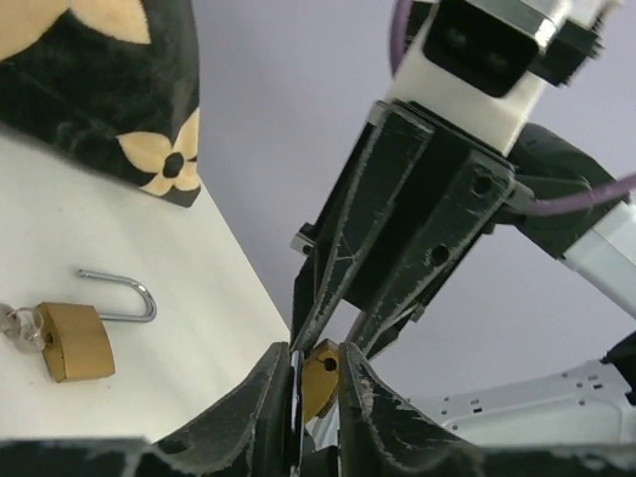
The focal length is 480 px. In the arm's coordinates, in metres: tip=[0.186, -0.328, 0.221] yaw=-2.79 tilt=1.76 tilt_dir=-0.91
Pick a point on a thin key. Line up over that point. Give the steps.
Thin key: pixel (293, 420)
Going straight down, the gripper lands: left of the image
Offset right in the image ≈ 0.004 m
Offset up in the image ≈ -0.022 m
Image right, in the arm's axes = (cos(yaw), sin(yaw)) = (cos(-2.79), sin(-2.79)) = (-0.939, -0.344)
Image up, in the arm's axes = (-sin(yaw), cos(yaw)) = (0.344, -0.939)
Move = offset right × image right + offset up × image up = 0.004 × (-0.939, -0.344) + (-0.022) × (0.344, -0.939) = (-0.011, 0.019) m
Target = tip + move = (0.186, -0.328) + (-0.011, 0.019) = (0.175, -0.309) m
Length of the move = √((-0.011)² + 0.019²) = 0.022 m
Lined up already (within 0.02 m)? 0.022 ≥ 0.02, so no
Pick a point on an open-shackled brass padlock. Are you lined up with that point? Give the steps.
Open-shackled brass padlock: pixel (77, 343)
Going straight down, the gripper lands: left of the image
Offset right in the image ≈ -0.005 m, ignoring height (the point only appears right of the landing spot because of the viewpoint)
Offset up in the image ≈ 0.144 m
Image right, in the arm's axes = (cos(yaw), sin(yaw)) = (cos(-2.79), sin(-2.79)) = (-0.939, -0.344)
Image up, in the arm's axes = (-sin(yaw), cos(yaw)) = (0.344, -0.939)
Move = offset right × image right + offset up × image up = -0.005 × (-0.939, -0.344) + 0.144 × (0.344, -0.939) = (0.054, -0.133) m
Target = tip + move = (0.186, -0.328) + (0.054, -0.133) = (0.240, -0.461) m
Length of the move = √(0.054² + (-0.133)²) = 0.144 m
Lined up (within 0.02 m)? 0.144 ≥ 0.02, so no
